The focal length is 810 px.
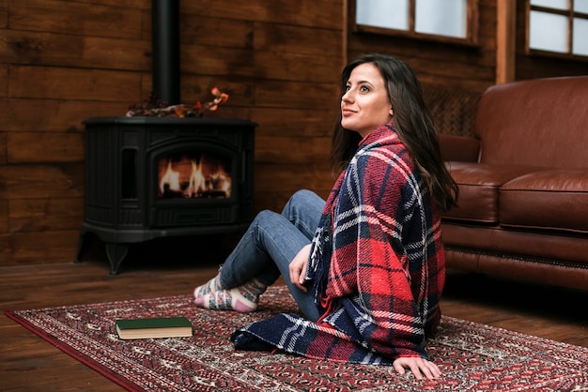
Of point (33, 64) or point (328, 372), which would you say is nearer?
point (328, 372)

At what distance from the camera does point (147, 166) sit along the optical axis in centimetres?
350

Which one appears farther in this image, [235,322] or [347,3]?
[347,3]

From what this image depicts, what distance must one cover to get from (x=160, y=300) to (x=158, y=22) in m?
1.52

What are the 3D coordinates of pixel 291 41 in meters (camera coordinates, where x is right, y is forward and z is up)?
(-0.01, 4.38, 0.84)

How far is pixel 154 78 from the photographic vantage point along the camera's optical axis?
3820 mm

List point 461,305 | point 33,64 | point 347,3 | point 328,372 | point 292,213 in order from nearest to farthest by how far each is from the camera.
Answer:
1. point 328,372
2. point 292,213
3. point 461,305
4. point 33,64
5. point 347,3

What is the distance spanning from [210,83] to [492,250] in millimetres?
1885

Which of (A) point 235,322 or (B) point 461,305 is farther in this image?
(B) point 461,305

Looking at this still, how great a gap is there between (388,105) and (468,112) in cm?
324

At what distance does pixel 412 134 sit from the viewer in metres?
1.97

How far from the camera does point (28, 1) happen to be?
3639 millimetres

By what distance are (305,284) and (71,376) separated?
617 millimetres

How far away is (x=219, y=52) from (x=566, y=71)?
2806 mm

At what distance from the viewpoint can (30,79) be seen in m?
3.66

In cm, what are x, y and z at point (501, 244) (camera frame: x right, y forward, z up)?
(71, 277, -17)

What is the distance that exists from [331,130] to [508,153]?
1339 mm

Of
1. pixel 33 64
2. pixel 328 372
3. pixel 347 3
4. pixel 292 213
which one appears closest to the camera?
pixel 328 372

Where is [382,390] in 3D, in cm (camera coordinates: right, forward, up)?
(19, 173, -42)

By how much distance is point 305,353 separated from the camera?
200 cm

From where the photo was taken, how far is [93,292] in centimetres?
308

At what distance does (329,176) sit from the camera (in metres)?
4.58

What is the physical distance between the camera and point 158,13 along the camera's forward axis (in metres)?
3.79
